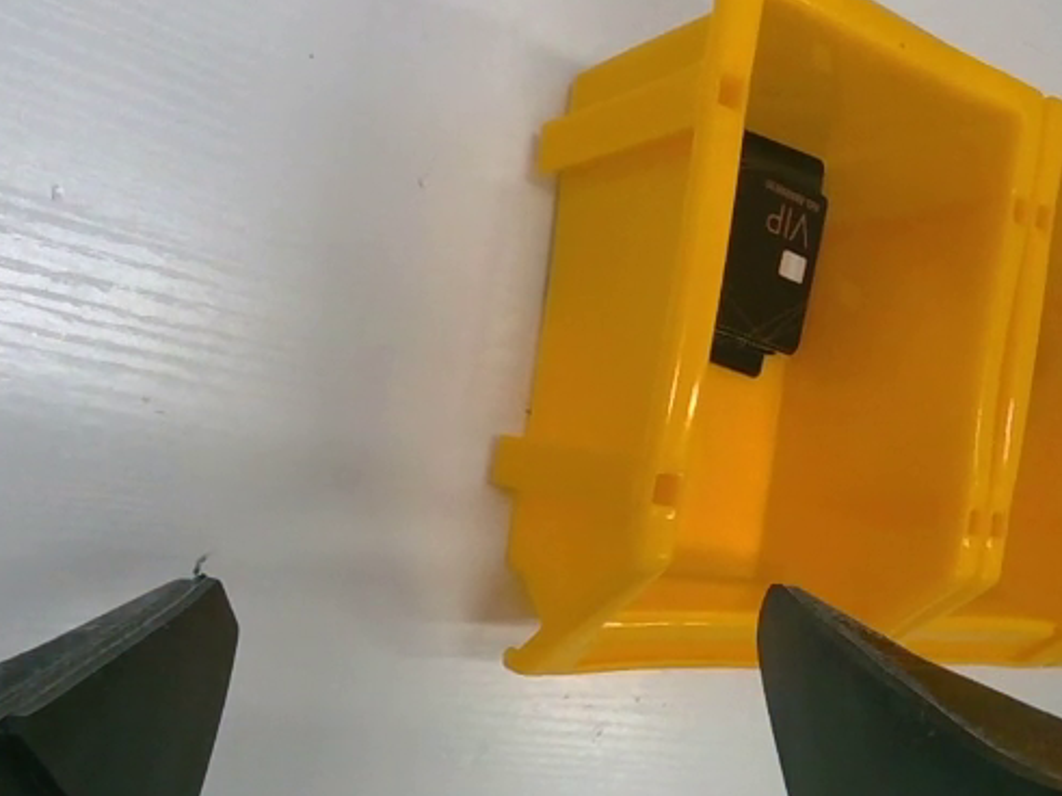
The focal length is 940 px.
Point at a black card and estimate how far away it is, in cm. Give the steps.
Pixel: (779, 213)
Endpoints: (754, 374), (789, 147)
Span in the image = √((789 - 754)² + (374 - 147)²) = 230 px
Real span ≈ 7.3 cm
Depth = focal length × real span / span in the image = 940 × 7.3 / 230 = 29.8 cm
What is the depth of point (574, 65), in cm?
27.2
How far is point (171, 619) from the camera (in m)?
0.124
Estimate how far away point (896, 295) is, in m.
0.289
